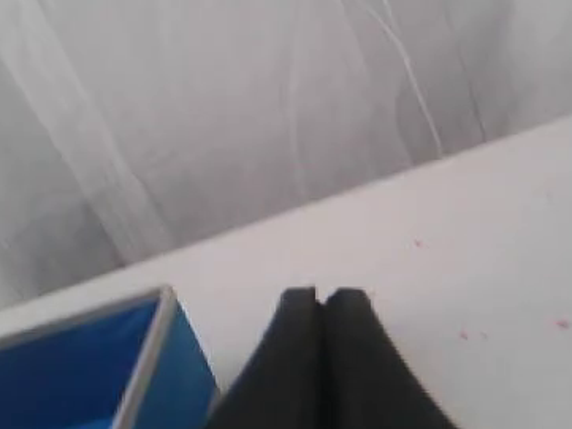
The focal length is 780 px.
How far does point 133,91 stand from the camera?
2.399 ft

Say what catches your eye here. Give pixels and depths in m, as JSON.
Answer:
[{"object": "blue bin", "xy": [149, 402], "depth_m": 0.418}]

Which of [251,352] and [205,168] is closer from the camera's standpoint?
[251,352]

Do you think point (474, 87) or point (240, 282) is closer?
point (240, 282)

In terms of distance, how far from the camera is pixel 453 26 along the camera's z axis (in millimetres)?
698

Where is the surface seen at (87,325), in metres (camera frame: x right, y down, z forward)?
(-0.126, 0.070, 0.514)

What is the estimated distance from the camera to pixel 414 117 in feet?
2.429

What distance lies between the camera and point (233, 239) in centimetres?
72.3

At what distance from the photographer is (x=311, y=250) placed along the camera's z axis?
65.0 centimetres

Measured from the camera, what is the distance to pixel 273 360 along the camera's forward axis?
9.5cm

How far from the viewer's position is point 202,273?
684mm

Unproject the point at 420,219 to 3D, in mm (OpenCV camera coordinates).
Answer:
(110, 4, 635)

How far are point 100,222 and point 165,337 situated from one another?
36.8 centimetres

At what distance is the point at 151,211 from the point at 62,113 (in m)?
0.129

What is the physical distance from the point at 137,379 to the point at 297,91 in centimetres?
37.8

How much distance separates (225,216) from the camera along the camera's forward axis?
789 mm

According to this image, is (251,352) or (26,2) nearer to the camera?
(251,352)

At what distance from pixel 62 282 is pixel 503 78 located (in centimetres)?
49.1
